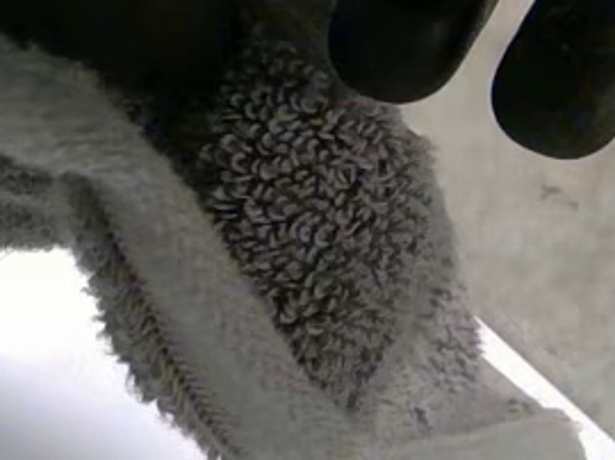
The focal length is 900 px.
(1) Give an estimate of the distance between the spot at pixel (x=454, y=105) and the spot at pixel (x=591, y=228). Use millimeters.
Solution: around 129 mm
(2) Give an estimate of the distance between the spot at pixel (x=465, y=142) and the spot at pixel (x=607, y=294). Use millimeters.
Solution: around 147 mm
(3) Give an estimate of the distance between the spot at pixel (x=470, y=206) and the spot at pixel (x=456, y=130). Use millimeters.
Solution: around 56 mm
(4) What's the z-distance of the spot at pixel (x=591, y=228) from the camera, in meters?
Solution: around 0.639 m
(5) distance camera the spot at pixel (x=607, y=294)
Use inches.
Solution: around 25.6 in
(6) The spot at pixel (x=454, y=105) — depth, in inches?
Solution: around 25.3 in
